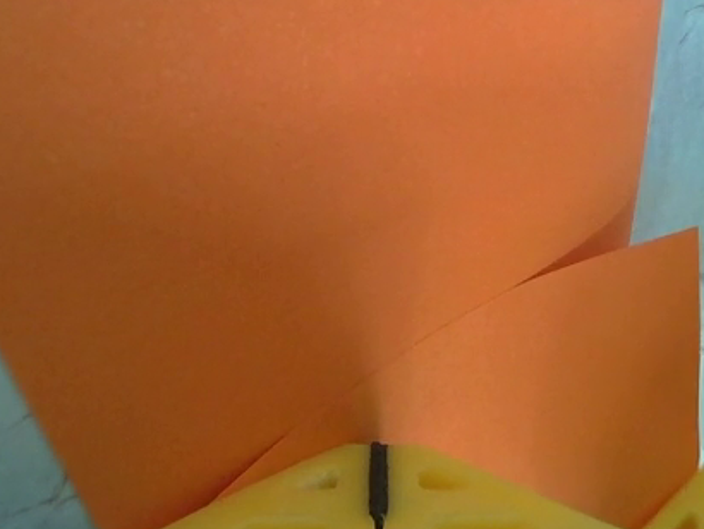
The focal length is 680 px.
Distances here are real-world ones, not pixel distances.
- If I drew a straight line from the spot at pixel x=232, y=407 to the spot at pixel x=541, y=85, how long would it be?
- 2.3 inches.
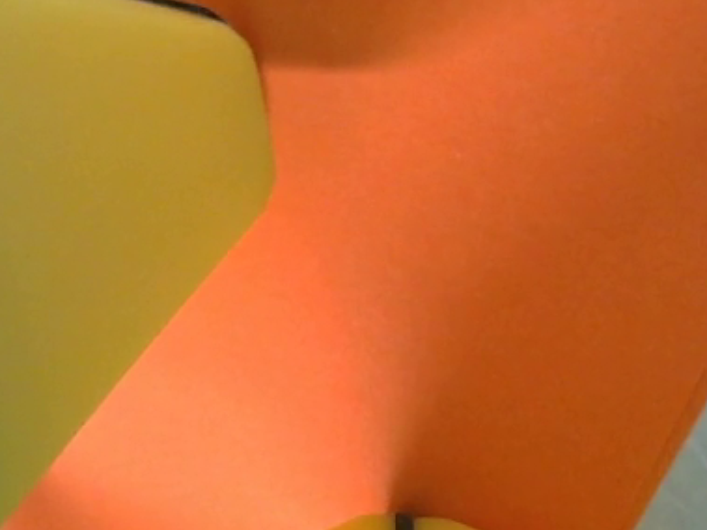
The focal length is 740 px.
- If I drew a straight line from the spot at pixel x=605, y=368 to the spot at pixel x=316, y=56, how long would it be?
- 1.7 inches.
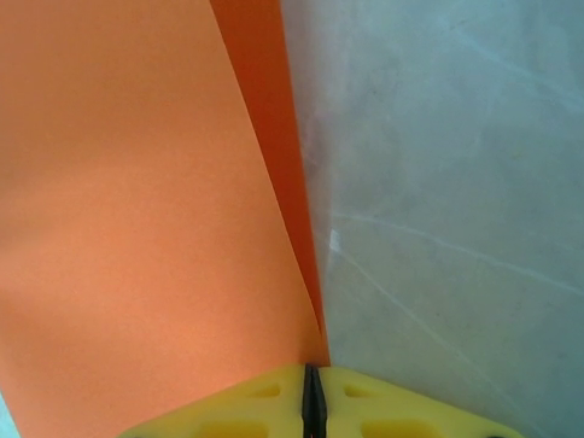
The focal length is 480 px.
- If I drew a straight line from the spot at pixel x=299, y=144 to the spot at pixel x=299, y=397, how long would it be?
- 1.6 inches.
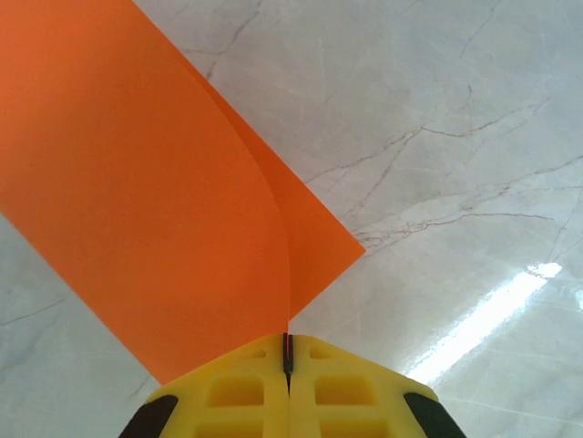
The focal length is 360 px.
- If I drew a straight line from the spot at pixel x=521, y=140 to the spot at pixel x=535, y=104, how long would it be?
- 0.6 inches.
